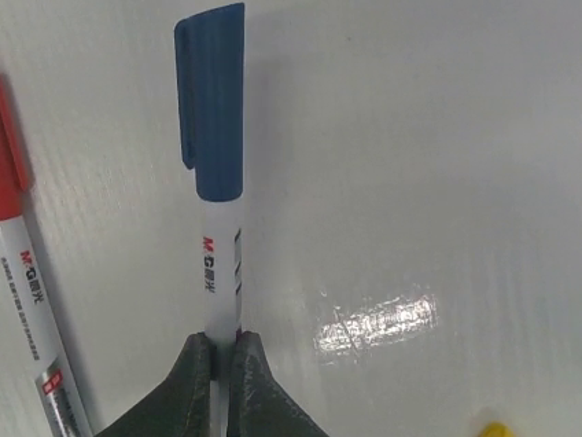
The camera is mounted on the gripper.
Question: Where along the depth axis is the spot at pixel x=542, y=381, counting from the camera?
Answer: About 7.1 inches.

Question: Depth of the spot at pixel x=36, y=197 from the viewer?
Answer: About 5.7 inches.

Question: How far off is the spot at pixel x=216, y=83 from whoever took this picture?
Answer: About 4.4 inches.

